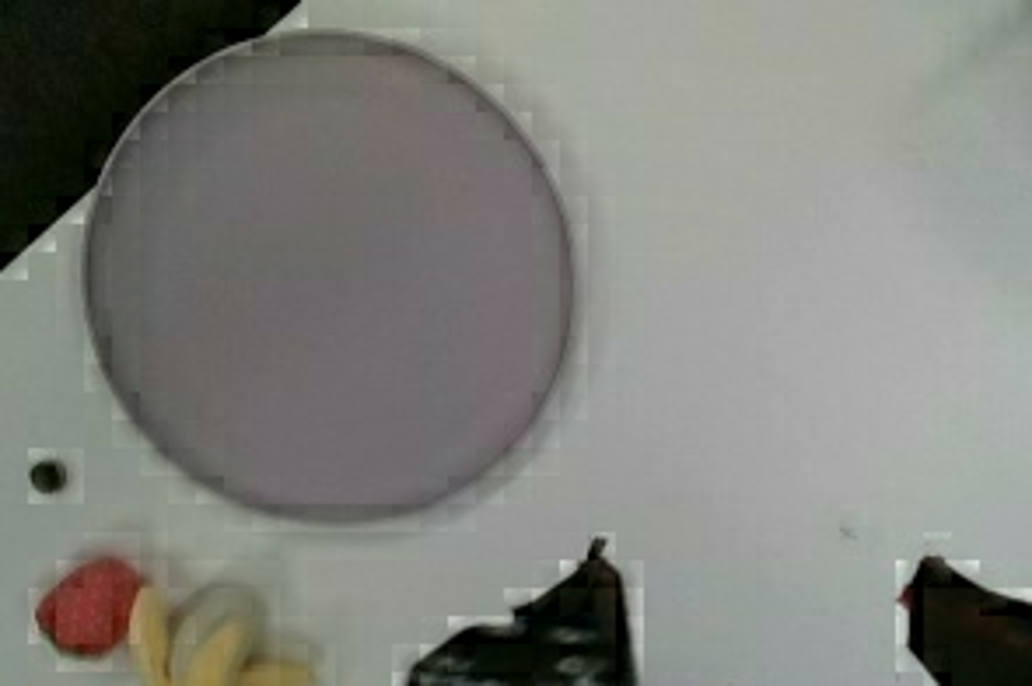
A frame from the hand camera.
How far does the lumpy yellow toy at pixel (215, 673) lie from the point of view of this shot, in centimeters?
~53.4 centimeters
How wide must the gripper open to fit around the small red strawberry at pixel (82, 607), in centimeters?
~5.4 centimeters
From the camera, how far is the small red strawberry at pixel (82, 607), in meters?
~0.545 meters
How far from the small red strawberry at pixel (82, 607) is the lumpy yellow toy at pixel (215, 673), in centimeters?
~7.7 centimeters
